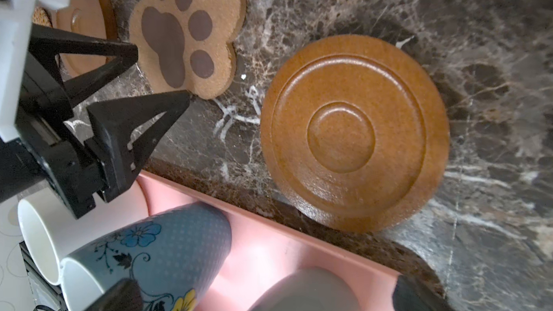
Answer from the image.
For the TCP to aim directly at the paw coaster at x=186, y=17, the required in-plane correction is 5.9 centimetres to the left and 7.5 centimetres up.
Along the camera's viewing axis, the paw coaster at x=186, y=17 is 20.3 centimetres out.
